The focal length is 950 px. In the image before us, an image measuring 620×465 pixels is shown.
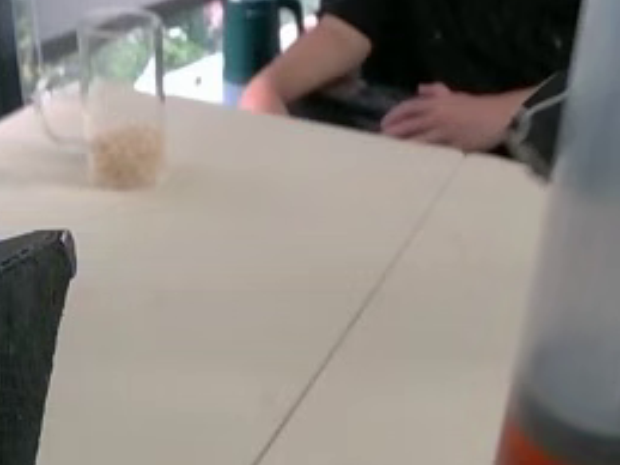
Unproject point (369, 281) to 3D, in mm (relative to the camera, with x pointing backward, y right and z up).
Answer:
(-596, 38, -31)

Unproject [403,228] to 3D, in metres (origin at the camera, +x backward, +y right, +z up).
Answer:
(-0.659, 0.065, 0.003)

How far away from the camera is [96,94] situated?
2.218 ft

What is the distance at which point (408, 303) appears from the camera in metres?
0.577

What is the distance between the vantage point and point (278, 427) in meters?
0.475

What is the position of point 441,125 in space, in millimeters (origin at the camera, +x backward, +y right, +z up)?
(-999, 140, 114)

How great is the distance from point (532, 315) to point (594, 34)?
0.063 m

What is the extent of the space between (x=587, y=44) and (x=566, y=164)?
23mm

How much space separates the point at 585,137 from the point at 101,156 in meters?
0.569

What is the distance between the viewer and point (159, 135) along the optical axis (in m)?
0.706

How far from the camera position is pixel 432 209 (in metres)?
0.686

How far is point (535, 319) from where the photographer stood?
0.640 ft

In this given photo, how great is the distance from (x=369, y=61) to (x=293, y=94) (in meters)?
0.185

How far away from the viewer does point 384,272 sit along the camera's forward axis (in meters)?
0.608

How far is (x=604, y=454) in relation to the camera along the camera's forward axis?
0.650 feet

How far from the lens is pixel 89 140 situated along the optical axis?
0.697 meters
